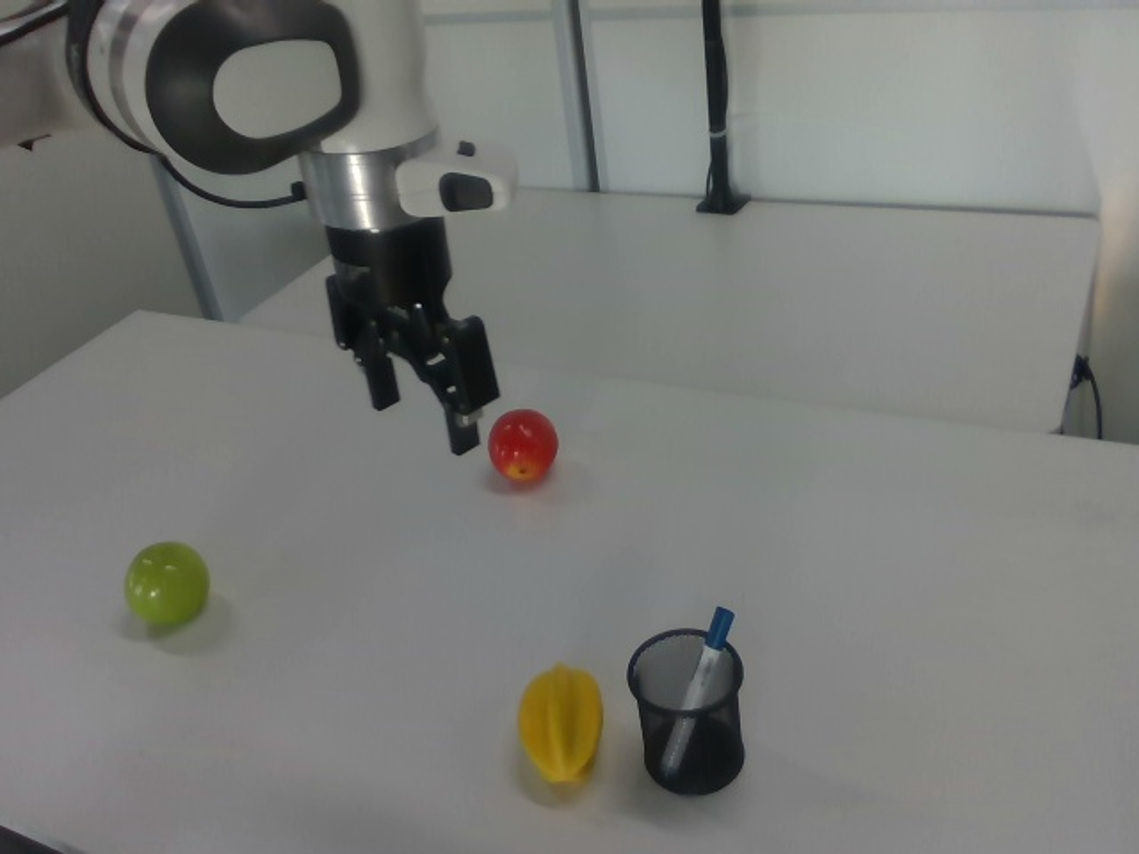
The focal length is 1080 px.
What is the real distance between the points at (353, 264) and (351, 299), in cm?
2.8
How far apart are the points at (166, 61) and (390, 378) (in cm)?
31.0
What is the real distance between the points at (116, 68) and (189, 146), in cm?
5.5
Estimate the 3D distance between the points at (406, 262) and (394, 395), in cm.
15.9
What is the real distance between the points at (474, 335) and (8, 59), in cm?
29.7
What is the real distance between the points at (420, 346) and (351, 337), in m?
0.095
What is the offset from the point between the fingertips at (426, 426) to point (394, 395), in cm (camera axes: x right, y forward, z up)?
-2.7, 2.7, 2.3
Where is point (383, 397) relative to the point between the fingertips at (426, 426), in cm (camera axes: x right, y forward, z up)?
-3.4, 2.0, 2.1
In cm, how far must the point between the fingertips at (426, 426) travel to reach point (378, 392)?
4.7
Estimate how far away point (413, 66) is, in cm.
61.8
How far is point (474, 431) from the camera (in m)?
0.731
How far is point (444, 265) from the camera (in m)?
0.693
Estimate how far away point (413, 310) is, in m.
0.694
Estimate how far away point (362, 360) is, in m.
0.774
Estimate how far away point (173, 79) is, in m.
0.529
